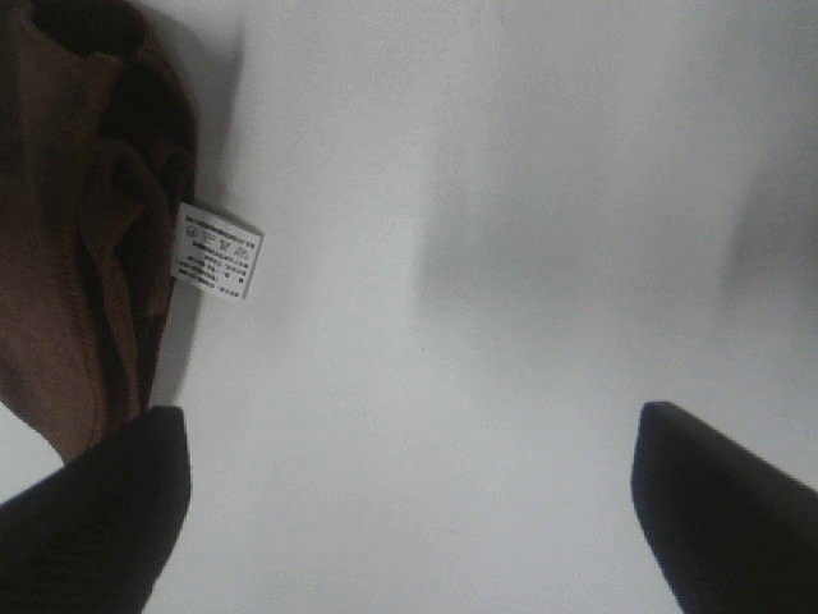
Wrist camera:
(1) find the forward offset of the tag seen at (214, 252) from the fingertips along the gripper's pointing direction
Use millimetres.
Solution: 102 millimetres from the fingertips.
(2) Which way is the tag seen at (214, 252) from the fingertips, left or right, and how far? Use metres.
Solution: Approximately 0.063 metres left.
